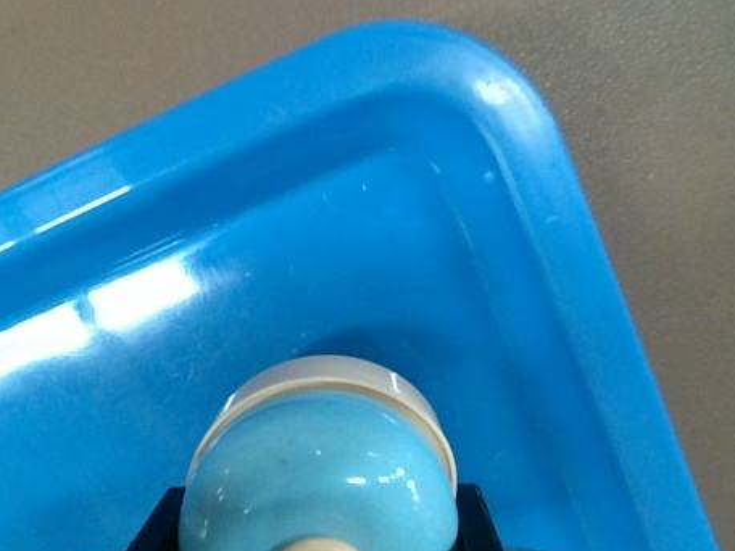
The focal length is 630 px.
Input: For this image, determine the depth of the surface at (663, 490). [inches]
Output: approx. 5.4 inches
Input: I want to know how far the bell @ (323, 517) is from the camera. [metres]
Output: approx. 0.115 metres
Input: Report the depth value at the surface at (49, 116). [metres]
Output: approx. 0.166 metres
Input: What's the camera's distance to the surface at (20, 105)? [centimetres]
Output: approx. 16.6 centimetres
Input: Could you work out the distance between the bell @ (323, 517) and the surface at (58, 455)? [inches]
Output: approx. 4.0 inches
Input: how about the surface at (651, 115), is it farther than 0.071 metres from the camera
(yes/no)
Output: yes
